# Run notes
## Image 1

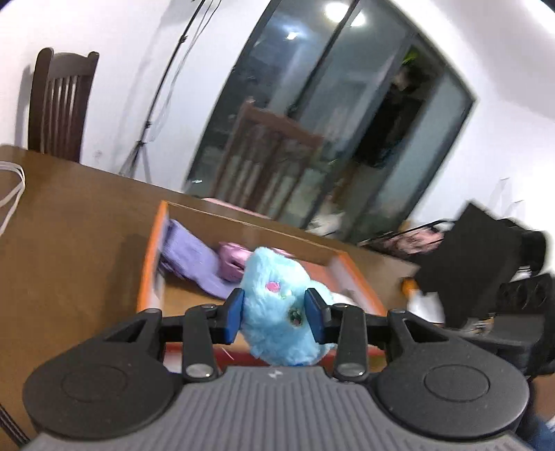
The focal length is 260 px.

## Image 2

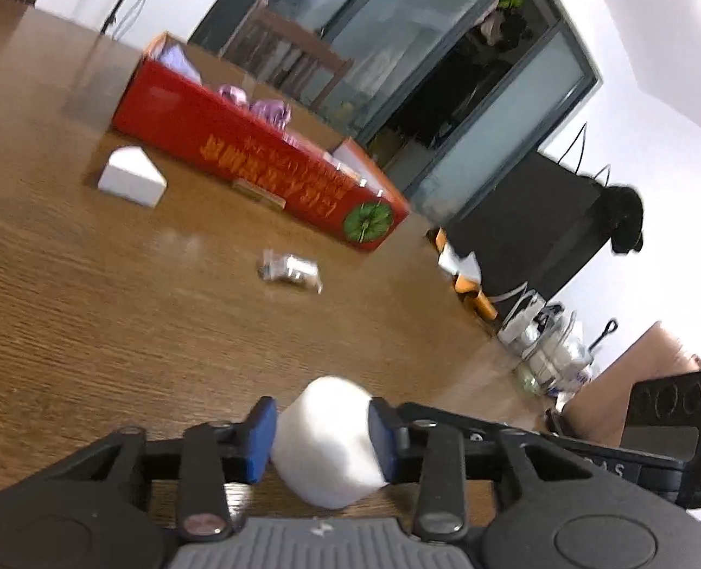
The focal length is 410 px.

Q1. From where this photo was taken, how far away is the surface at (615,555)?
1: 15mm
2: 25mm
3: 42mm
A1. 3

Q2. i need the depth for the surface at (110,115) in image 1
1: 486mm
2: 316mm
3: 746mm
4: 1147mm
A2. 4

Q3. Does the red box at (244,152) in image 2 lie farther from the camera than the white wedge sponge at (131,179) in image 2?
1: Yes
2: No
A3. 1

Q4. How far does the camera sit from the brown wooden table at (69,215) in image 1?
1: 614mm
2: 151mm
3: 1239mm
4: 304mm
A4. 4

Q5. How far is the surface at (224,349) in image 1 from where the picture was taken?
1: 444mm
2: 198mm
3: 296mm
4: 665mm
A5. 2

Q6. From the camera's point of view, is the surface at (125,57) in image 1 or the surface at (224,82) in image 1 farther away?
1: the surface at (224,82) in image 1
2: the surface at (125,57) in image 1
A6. 1

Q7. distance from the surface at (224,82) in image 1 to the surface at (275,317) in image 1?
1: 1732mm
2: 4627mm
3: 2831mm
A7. 1

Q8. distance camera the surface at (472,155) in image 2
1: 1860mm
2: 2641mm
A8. 2

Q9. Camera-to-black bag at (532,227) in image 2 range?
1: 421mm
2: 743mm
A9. 2

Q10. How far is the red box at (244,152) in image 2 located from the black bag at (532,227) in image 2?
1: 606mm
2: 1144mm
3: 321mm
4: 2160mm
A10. 1

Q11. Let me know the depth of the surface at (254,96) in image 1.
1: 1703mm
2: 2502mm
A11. 1

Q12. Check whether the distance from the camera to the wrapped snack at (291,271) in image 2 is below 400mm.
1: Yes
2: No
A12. 1

